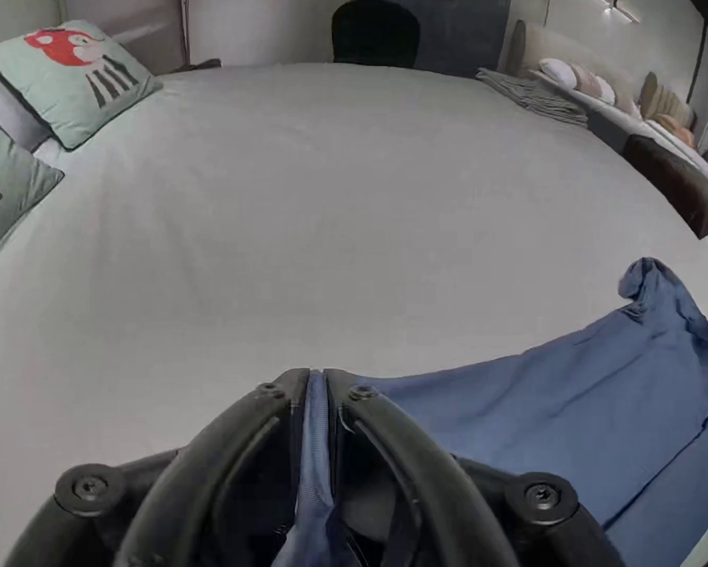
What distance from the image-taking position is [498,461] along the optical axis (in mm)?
161

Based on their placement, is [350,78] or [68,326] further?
[350,78]

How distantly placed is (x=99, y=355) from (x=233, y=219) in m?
0.185

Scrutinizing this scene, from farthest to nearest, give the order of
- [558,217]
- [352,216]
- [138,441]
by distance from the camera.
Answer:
[558,217], [352,216], [138,441]

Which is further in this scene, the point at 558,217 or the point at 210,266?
the point at 558,217

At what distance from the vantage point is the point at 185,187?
315 millimetres

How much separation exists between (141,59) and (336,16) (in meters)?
1.203

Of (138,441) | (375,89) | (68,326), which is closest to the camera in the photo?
(138,441)

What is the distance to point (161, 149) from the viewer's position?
1.238 ft

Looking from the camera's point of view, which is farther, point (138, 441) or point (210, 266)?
point (210, 266)

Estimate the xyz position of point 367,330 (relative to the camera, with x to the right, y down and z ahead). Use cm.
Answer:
(1.0, 3.6, 22.4)

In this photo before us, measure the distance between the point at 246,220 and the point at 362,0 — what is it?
1690 mm

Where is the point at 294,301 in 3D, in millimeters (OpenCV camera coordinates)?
(-47, 15, 233)

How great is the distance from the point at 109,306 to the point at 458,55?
2974mm

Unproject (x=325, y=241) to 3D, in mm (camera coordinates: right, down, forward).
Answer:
(-27, -39, 278)

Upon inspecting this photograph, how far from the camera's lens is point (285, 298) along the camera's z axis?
0.234 meters

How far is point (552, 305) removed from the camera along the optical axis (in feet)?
0.834

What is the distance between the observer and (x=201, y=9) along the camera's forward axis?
1.377 meters

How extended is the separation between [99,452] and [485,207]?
44.6 centimetres

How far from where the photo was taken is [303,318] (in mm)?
225

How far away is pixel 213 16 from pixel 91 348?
2548mm

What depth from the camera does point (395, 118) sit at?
503 millimetres

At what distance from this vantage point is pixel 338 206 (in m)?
0.313
